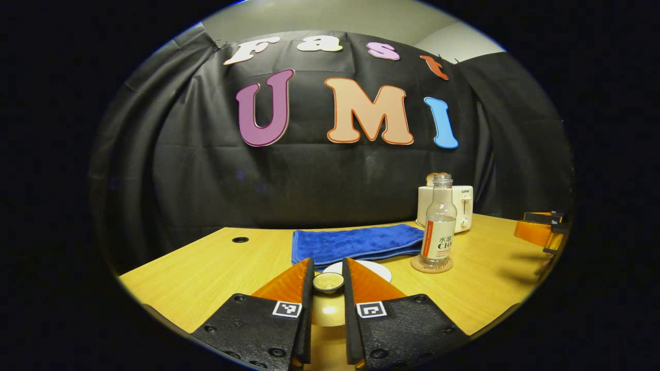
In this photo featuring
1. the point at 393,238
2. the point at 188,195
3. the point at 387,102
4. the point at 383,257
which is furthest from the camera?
the point at 387,102

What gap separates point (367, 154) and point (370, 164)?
0.043 m

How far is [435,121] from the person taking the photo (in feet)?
1.869

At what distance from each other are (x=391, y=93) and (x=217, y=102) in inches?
28.92

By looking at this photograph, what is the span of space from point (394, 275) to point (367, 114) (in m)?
0.576

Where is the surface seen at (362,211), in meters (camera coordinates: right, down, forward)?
(0.122, 0.092, 0.591)

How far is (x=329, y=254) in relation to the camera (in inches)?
11.73

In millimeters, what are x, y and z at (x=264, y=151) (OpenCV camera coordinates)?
(-227, -152, 532)

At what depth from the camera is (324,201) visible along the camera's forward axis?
574 millimetres

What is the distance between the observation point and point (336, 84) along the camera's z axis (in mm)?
516

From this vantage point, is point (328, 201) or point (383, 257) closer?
point (383, 257)

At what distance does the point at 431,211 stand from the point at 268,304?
280 millimetres

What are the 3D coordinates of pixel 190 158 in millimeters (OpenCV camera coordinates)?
(-540, -134, 461)

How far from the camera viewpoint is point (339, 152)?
556 millimetres

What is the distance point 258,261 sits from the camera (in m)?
0.301

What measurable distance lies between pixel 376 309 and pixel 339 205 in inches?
20.44

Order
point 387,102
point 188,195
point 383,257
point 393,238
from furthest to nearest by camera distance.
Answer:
point 387,102 → point 188,195 → point 393,238 → point 383,257

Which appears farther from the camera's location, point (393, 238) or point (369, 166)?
point (369, 166)

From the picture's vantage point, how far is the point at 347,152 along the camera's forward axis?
1.832ft

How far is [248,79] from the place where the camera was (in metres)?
0.489

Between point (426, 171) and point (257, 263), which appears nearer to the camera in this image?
point (257, 263)

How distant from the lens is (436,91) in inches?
22.07

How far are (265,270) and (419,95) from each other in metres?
0.910
